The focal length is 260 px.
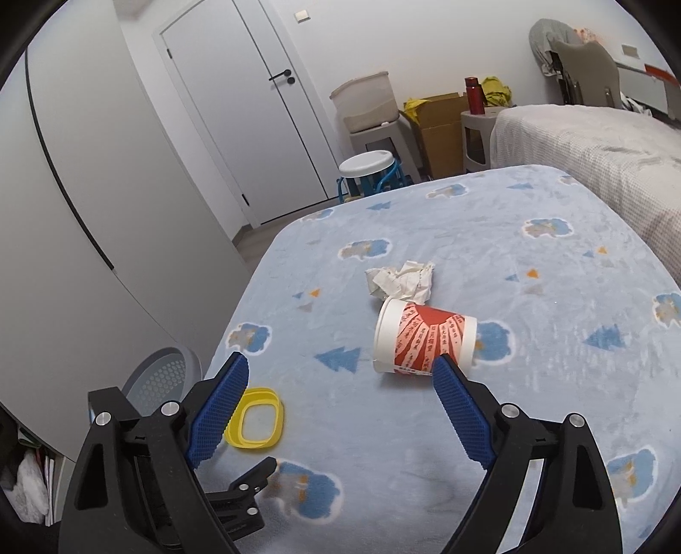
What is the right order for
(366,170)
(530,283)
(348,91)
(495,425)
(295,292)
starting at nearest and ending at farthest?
1. (495,425)
2. (530,283)
3. (295,292)
4. (366,170)
5. (348,91)

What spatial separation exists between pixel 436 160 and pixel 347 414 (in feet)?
4.76

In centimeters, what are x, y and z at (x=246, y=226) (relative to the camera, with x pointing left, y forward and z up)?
(78.9, 209.1, 43.3)

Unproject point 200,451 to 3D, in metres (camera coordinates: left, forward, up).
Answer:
(0.045, 0.062, -0.056)

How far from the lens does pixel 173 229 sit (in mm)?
774

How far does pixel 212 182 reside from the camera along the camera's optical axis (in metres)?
1.73

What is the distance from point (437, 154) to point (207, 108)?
161.5 centimetres

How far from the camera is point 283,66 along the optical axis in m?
1.28

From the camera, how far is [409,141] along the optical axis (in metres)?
1.37

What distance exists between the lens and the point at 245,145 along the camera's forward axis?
1665 mm

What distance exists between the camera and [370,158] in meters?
1.12

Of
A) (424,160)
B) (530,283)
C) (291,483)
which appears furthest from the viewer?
(424,160)

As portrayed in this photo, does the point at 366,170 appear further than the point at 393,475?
Yes

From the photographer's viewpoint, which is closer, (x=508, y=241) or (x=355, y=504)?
(x=355, y=504)

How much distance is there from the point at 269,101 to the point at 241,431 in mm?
1853

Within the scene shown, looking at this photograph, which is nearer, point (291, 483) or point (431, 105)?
point (291, 483)

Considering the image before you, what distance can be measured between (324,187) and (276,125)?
589 mm

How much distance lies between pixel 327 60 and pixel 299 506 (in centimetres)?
191.0

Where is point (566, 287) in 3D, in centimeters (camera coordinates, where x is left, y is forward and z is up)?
(-26.0, 21.9, -1.0)

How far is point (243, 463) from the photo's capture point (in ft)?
0.68

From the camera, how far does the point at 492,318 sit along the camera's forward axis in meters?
0.24

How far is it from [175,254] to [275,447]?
0.79 metres

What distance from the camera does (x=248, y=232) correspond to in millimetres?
2121
